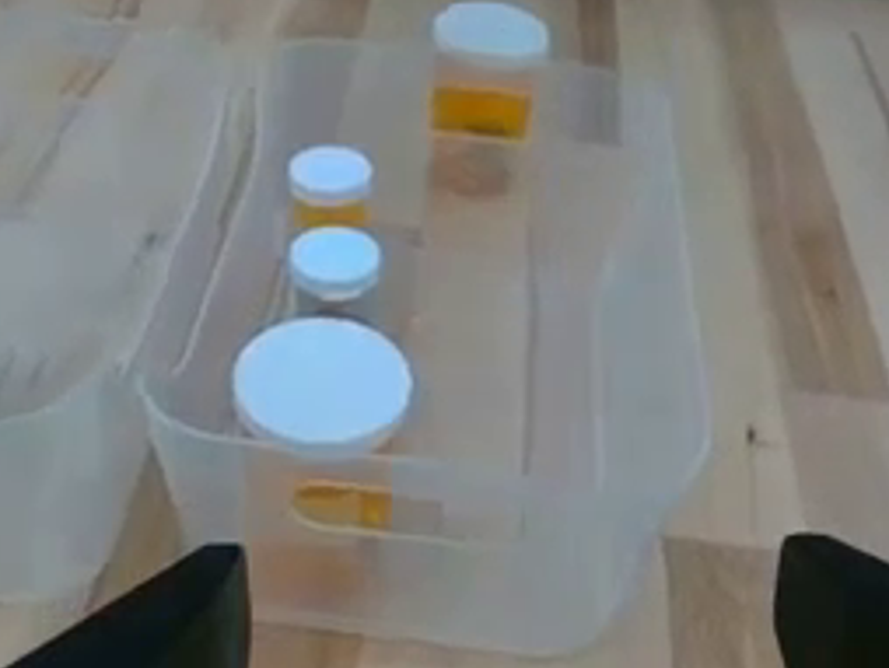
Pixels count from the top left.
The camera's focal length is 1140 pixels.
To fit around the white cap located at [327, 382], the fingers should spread 0.044 meters.
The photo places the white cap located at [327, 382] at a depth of 0.287 meters.
